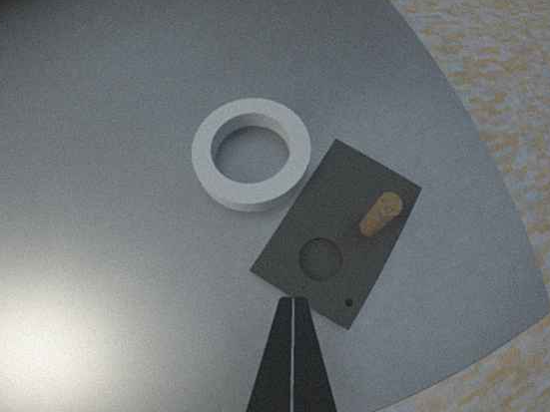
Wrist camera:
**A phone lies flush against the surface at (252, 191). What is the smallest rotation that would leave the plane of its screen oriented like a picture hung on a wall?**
90°

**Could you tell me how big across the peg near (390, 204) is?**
2 cm

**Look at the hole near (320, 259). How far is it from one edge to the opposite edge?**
4 cm

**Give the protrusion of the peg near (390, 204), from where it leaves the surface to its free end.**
6 cm

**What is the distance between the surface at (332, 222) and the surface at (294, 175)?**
6 cm

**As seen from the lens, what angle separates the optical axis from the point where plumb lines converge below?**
18°

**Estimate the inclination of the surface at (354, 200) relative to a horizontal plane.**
0°

